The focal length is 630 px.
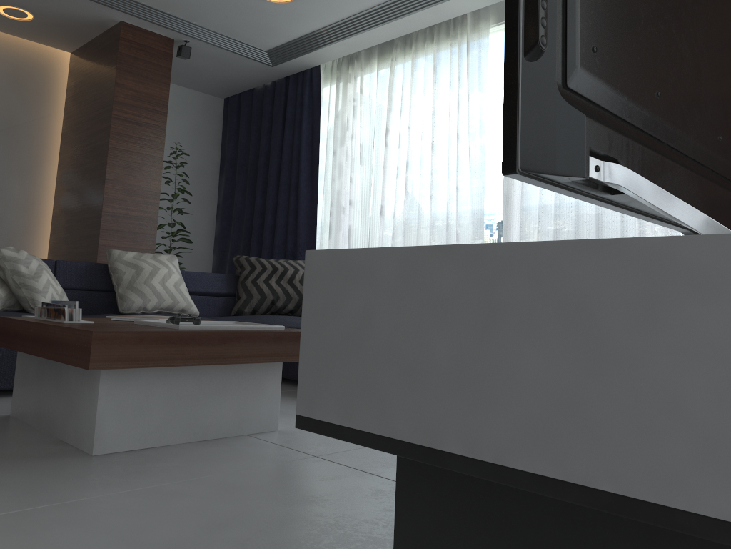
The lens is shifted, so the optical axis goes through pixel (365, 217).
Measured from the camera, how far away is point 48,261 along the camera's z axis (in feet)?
11.7

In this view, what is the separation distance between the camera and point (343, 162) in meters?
5.51

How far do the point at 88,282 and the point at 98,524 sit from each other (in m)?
2.71

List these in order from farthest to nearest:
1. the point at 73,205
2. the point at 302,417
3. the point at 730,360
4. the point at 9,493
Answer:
1. the point at 73,205
2. the point at 9,493
3. the point at 302,417
4. the point at 730,360

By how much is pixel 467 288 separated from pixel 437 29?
15.0ft

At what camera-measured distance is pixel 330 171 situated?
221 inches

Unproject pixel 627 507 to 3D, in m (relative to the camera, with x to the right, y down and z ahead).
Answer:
(0.19, 0.21, 0.45)

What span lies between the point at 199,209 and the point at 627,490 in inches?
251

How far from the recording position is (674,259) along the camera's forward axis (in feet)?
1.48

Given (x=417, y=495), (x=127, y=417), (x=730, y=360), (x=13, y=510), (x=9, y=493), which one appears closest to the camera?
(x=730, y=360)

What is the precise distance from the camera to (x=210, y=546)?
3.72 ft

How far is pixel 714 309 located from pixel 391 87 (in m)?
4.80

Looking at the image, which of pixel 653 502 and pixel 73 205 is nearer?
pixel 653 502

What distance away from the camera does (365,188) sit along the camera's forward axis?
5240 millimetres

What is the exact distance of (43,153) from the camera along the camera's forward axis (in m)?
5.59

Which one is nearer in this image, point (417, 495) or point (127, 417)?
point (417, 495)

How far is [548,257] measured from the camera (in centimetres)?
52

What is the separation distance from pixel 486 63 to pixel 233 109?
310 centimetres

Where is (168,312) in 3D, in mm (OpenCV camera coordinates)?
(-1165, 555, 3736)

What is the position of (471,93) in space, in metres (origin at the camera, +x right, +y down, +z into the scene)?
(0.77, -0.90, 4.56)

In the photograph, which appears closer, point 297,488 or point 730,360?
point 730,360

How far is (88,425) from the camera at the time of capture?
175 centimetres

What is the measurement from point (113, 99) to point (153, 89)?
0.35m
